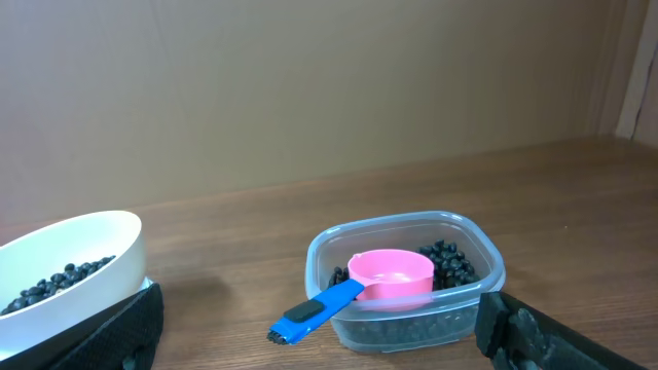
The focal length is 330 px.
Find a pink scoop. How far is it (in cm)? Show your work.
Position in the image: (394, 271)
Opposite edges: (350, 277), (432, 269)
Apparent size = √((432 - 350)² + (277 - 269)²) = 82 px
Actual size ≈ 7.3 cm
Depth = focal length · actual size / apparent size = 330 · 7.3 / 82 = 29.4 cm
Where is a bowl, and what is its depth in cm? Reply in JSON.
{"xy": [97, 235], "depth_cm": 39.3}
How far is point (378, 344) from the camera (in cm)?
27.1
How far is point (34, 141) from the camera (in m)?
0.593
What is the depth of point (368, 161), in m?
0.633
